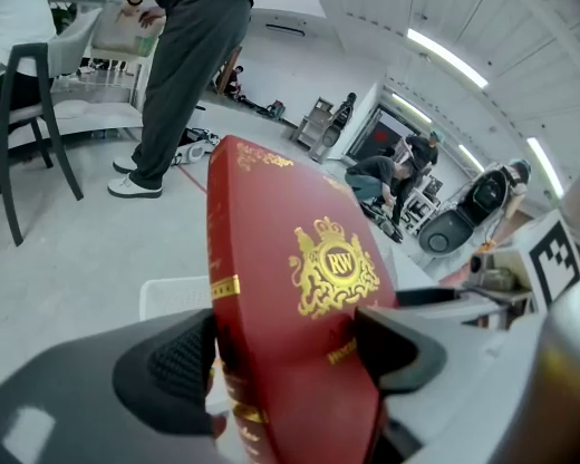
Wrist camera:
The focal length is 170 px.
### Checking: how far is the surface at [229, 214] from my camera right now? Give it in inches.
3.6 in.

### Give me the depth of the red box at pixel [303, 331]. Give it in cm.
8.7 cm.

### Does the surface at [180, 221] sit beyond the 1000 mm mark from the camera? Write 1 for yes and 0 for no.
0

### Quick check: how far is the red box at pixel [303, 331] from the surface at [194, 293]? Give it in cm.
39.1 cm.

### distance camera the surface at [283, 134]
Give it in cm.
341.0 cm.

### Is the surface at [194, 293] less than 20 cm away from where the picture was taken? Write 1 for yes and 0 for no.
0

